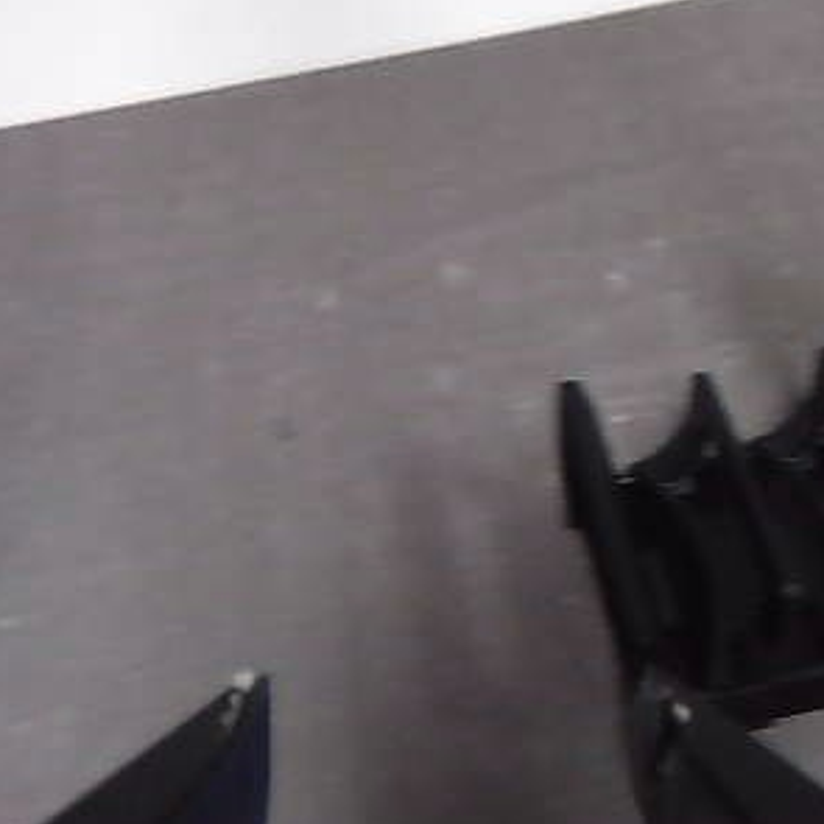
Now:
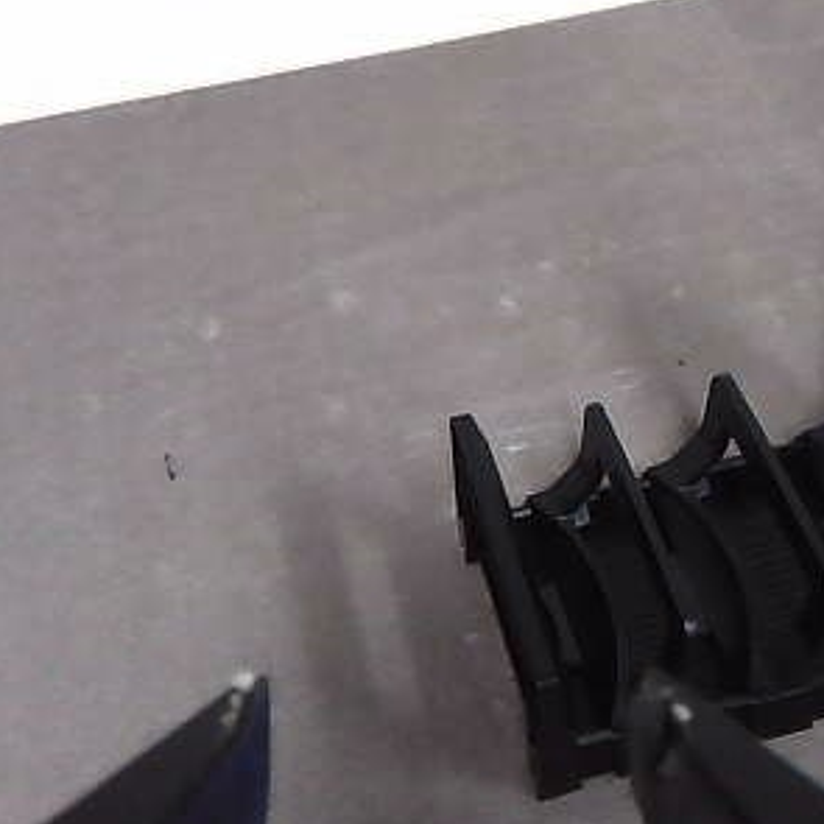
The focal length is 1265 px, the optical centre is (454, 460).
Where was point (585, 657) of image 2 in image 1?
[683, 622]
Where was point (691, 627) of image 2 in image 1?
[790, 596]
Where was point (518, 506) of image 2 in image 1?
[621, 474]
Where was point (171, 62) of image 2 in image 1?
[293, 43]
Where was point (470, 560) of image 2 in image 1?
[573, 525]
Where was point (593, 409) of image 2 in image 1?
[699, 379]
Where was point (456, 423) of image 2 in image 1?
[563, 390]
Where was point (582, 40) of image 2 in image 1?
[697, 21]
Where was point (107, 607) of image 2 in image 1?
[221, 560]
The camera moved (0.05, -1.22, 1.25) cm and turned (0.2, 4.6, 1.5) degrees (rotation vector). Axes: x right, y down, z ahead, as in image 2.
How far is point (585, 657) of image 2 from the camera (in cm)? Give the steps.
Match in image 1: (683, 622)
Lens distortion: small
With the camera's turn undone = (683, 622) rotated by (-0.2, -4.6, -1.5) degrees = (584, 620)
Parallax in y = 620 - 657 = -37 px
Pixels from centre = 620 - 460 = 160 px
Depth = (focal length × move down - pixels from centre × move ahead) / parallax = (1265 × (-1.22) - 160 × 1.25) / (-37) = (-1543.3 - 200) / (-37) = -1743.3 / (-37) = 47.1 cm
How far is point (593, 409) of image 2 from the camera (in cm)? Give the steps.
Match in image 1: (699, 379)
Lens distortion: small
With the camera's turn undone = (699, 379) rotated by (-0.2, -4.6, -1.5) degrees = (593, 379)
Parallax in y = 379 - 409 = -30 px
Pixels from centre = 379 - 460 = -81 px
Depth = (focal length × move down - pixels from centre × move ahead) / parallax = (1265 × (-1.22) - (-81) × 1.25) / (-30) = (-1543.3 - (-101.25)) / (-30) = -1442.05 / (-30) = 48.1 cm
